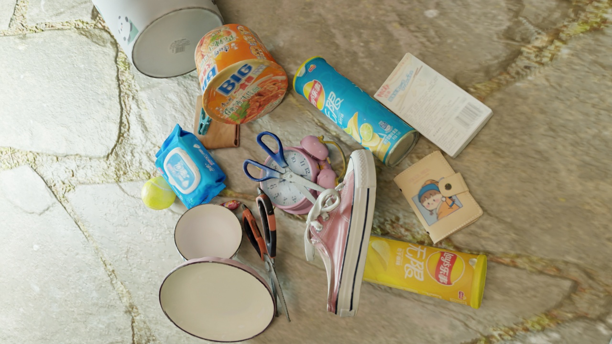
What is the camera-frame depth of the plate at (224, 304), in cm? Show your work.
Edge pixels: (158, 298), (273, 298)
Physical size across the view: about 19.2 cm
Apparent size = 273 - 158 = 115 px
Focal length: about 440 px
Depth = focal length * physical size / apparent size = 440 * 19.2 / 115 = 73.5 cm
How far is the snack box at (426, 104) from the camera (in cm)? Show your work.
Edge pixels: (392, 71), (475, 135)
Physical size across the view: about 15.6 cm
Apparent size = sqrt((475 - 392)^2 + (135 - 71)^2) = 105 px
Depth = focal length * physical size / apparent size = 440 * 15.6 / 105 = 65.4 cm
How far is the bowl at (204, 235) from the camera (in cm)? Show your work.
Edge pixels: (173, 232), (242, 232)
Physical size across the view: about 12.2 cm
Apparent size = 242 - 173 = 69 px
Depth = focal length * physical size / apparent size = 440 * 12.2 / 69 = 77.8 cm
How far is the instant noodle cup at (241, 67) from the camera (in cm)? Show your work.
Edge pixels: (239, 24), (239, 124)
Physical size across the view: about 17.2 cm
Apparent size = 124 - 24 = 100 px
Depth = focal length * physical size / apparent size = 440 * 17.2 / 100 = 75.7 cm
